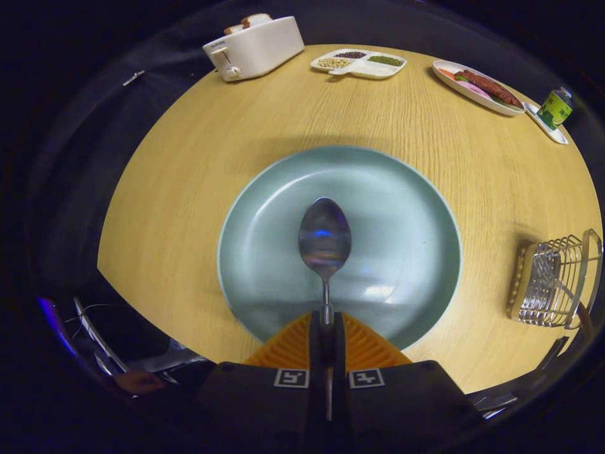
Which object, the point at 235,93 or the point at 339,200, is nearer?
the point at 339,200

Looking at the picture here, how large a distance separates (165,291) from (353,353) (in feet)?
0.82

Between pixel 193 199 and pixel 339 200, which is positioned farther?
pixel 193 199

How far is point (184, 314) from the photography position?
0.20 meters

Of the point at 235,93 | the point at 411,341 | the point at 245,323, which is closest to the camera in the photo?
the point at 411,341

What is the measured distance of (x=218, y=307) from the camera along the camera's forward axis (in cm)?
19.3

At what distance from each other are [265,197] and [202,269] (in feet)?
0.38

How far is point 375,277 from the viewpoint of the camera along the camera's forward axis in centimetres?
15.9

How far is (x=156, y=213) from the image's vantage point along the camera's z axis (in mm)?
257

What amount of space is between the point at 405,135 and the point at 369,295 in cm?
19.9

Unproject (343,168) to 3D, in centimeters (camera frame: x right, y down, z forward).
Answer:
(3.6, -6.3, 18.1)

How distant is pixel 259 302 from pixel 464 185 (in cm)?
24.2

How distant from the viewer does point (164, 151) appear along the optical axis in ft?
0.99

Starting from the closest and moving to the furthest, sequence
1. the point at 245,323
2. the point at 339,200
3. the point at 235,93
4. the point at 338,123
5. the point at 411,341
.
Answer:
1. the point at 411,341
2. the point at 245,323
3. the point at 339,200
4. the point at 338,123
5. the point at 235,93

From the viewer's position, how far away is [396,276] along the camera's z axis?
0.15m

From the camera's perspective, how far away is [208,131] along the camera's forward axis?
10.90 inches

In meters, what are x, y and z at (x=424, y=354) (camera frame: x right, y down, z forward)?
(0.108, 0.136, 0.131)

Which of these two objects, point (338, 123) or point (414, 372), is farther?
point (338, 123)

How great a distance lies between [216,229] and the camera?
217mm

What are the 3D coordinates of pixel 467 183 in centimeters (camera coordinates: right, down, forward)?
(16.9, -5.6, 16.1)

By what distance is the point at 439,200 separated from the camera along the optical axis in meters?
0.14

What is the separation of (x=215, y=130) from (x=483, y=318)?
44.2 cm
